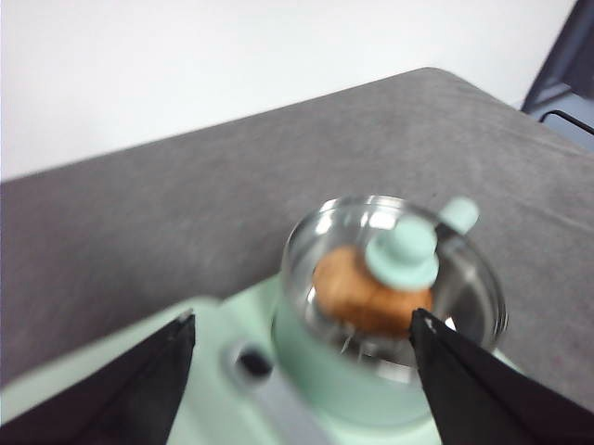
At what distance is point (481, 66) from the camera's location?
42.64 inches

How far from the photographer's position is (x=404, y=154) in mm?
667

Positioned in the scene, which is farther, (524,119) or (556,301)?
(524,119)

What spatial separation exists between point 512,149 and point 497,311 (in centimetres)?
52.7

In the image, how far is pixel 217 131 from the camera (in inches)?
24.85

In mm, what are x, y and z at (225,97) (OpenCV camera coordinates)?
(-116, -186, 628)

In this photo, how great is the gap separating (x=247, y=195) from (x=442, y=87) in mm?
526

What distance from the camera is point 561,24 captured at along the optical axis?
4.065 feet

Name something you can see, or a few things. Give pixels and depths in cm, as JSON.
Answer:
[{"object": "lid", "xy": [399, 251], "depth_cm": 26.9}, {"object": "potatoes", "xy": [357, 292], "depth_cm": 29.0}]

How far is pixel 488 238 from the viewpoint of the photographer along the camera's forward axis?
55.9cm

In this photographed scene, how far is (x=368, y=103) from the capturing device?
0.763m

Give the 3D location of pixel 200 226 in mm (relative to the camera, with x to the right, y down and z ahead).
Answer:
(-121, 4, 493)

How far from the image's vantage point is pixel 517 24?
1.061 metres

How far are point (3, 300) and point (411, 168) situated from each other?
0.533 metres

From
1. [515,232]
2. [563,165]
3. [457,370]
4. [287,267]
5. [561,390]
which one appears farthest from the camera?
[563,165]

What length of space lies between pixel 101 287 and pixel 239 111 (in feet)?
1.168

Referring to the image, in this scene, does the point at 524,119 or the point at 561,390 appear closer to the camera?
the point at 561,390

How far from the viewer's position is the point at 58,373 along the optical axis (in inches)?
10.51
